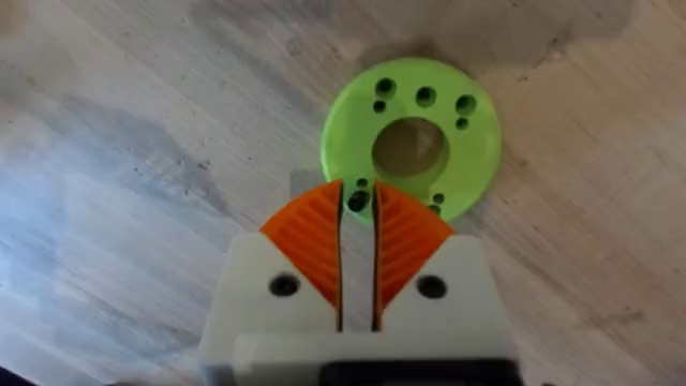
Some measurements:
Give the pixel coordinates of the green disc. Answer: x=413, y=139
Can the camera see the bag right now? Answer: no
